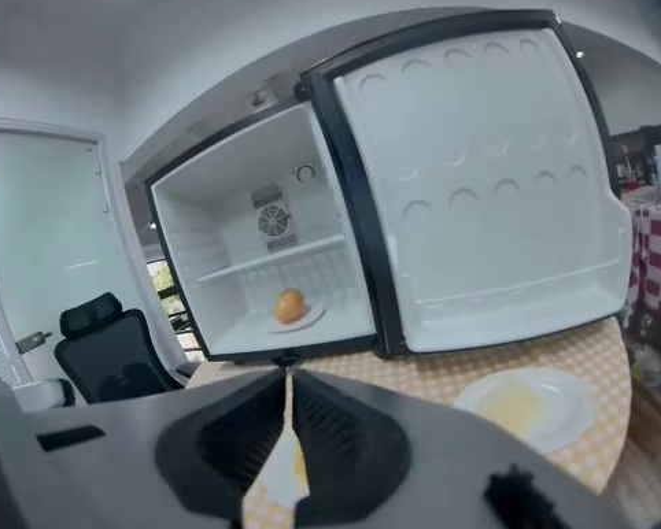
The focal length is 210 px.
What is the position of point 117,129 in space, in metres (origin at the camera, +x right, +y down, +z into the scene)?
(-1.785, -1.217, 1.018)

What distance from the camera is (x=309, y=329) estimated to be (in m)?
0.435

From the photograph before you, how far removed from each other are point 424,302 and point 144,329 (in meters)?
1.244

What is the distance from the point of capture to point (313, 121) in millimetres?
294

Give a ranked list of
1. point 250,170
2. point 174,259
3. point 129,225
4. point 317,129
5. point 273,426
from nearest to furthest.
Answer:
point 273,426 → point 317,129 → point 174,259 → point 250,170 → point 129,225

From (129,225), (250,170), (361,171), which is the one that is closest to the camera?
(361,171)

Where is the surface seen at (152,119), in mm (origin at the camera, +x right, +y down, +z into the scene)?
(-1280, -1120, 1010)

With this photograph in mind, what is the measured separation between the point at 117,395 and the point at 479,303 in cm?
133.0

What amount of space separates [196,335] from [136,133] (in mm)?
1821

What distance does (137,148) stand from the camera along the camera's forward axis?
1.059 m

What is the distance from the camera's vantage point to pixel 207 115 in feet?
3.881

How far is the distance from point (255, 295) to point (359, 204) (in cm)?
45.4

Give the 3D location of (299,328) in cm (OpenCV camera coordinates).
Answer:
(-6.6, 14.2, 44.3)

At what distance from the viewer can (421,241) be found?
0.858 feet

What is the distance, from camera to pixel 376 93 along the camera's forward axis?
224mm

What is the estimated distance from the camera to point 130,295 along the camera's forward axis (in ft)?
3.389

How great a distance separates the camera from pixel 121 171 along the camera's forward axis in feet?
3.794

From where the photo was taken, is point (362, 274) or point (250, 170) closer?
point (362, 274)

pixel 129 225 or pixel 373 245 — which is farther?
pixel 129 225

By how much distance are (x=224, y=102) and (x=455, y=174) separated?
1.658 metres

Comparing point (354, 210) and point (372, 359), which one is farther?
point (372, 359)

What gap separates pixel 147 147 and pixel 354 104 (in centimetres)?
184.4

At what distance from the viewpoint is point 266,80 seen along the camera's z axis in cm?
111.2
